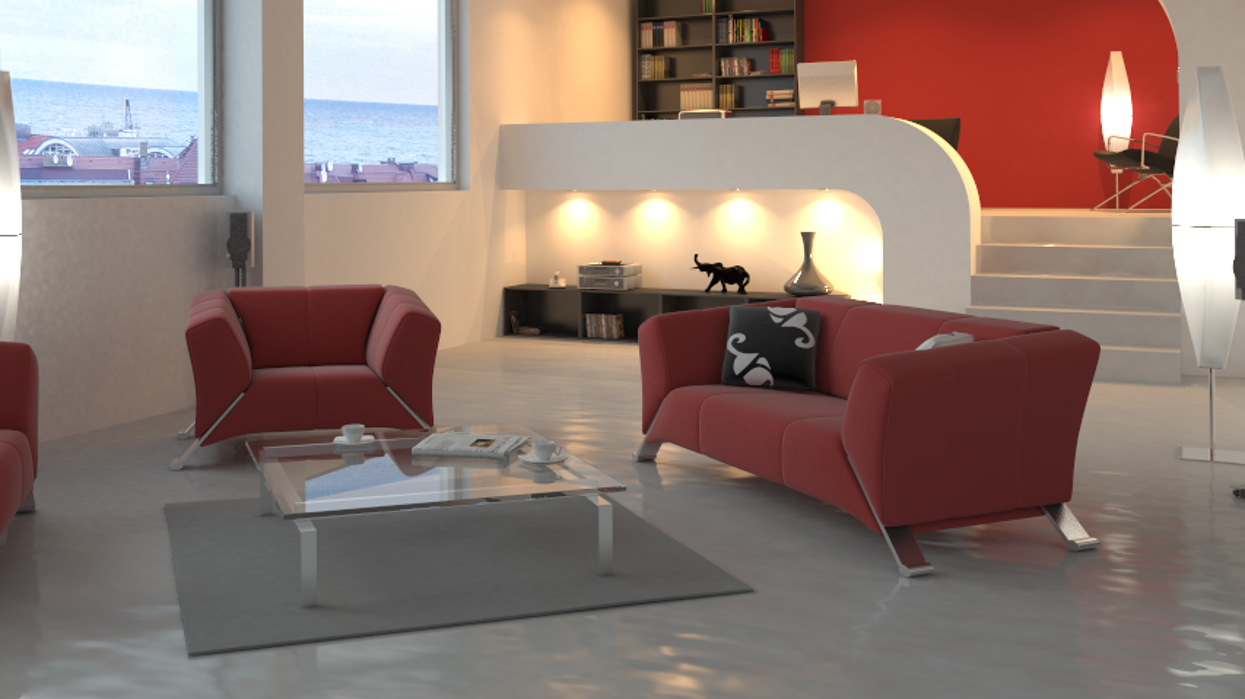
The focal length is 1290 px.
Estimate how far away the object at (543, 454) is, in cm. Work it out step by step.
Edge pixels: (518, 455), (568, 455)
Real span ~ 17.8 cm
Span in pixels = 568 - 518 = 50 px
Distance = focal length * real span / span in pixels = 1290 * 17.8 / 50 = 459.2 cm
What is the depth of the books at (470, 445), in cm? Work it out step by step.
Edge pixels: (417, 443), (520, 447)
Real span ~ 37.9 cm
Span in pixels = sqrt((520 - 417)**2 + (447 - 443)**2) = 103 px
Distance = focal length * real span / span in pixels = 1290 * 37.9 / 103 = 474.7 cm
